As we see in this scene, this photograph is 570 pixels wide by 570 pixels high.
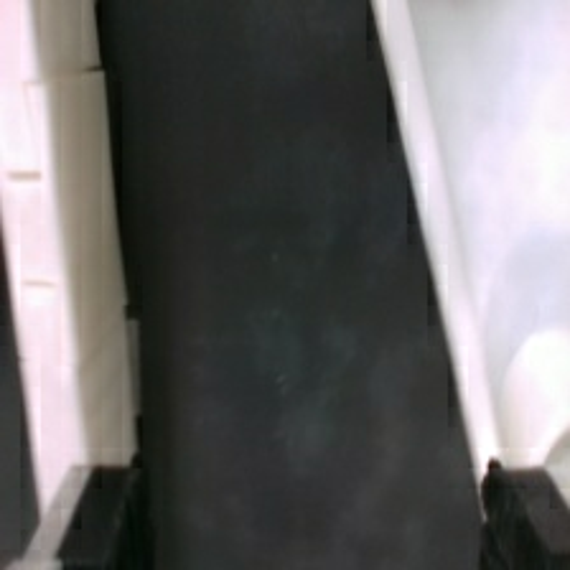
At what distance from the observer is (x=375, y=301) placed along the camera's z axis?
13.9cm

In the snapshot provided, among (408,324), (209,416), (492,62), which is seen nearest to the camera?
(492,62)

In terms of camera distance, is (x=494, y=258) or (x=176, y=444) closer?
(x=494, y=258)

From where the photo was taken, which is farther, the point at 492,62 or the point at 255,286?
the point at 255,286

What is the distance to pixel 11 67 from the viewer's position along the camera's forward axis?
11.2 centimetres

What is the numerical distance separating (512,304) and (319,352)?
6.3 cm

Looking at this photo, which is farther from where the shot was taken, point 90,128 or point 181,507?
point 181,507

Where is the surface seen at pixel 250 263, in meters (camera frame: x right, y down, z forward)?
(-0.014, -0.003, 0.144)

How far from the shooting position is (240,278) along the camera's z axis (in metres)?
0.15

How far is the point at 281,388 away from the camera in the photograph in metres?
0.15

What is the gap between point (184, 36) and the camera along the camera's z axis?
13.2cm

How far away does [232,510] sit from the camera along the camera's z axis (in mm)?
166

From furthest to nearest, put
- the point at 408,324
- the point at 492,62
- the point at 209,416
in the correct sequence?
1. the point at 209,416
2. the point at 408,324
3. the point at 492,62

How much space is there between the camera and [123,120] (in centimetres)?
14.1

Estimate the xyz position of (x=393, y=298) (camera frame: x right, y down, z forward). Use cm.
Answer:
(3.6, 0.4, 13.7)

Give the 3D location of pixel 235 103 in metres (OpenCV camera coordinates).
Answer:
(-0.018, -0.033, 0.134)

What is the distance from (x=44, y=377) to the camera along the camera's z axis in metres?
0.13

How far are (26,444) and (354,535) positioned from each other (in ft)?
0.47

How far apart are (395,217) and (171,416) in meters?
0.10

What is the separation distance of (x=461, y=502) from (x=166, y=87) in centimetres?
13.4

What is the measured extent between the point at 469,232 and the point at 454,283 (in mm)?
11

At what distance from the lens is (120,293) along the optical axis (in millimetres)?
151

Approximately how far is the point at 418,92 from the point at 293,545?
109mm
